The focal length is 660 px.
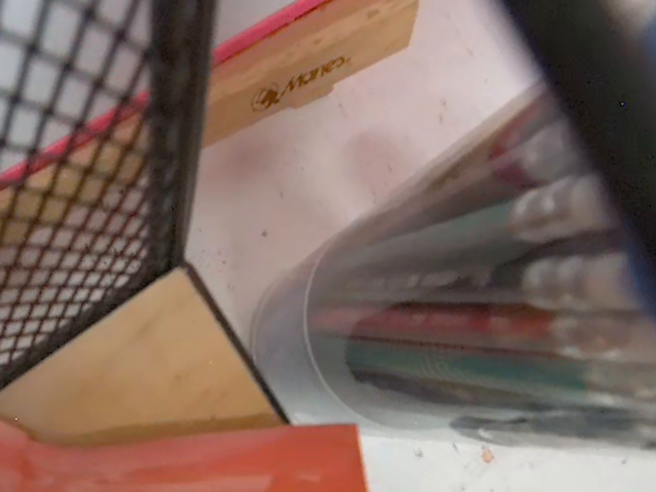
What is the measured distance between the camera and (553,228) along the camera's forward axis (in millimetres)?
112

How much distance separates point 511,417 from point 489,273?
0.03m

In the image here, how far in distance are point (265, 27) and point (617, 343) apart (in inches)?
7.38

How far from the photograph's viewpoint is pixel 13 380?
3.66 inches

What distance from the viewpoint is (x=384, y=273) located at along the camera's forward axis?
0.552 ft

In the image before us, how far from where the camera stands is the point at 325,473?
8.8 cm

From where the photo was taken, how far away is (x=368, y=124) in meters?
0.31

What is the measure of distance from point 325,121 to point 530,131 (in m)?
0.19

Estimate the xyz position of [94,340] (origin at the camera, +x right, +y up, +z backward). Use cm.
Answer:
(-3.5, -1.3, -9.8)

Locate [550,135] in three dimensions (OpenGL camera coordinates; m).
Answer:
(0.029, 0.014, -0.115)

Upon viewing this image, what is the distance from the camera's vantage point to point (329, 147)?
301mm

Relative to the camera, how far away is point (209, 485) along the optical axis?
0.08 m

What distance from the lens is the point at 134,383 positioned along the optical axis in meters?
0.10

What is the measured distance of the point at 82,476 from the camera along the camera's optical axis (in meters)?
0.07

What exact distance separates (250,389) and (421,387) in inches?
2.80

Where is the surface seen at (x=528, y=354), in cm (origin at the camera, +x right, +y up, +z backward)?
(3.0, -1.8, -12.6)

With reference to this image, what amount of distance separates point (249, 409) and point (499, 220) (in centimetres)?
5.0

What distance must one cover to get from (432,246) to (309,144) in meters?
0.16
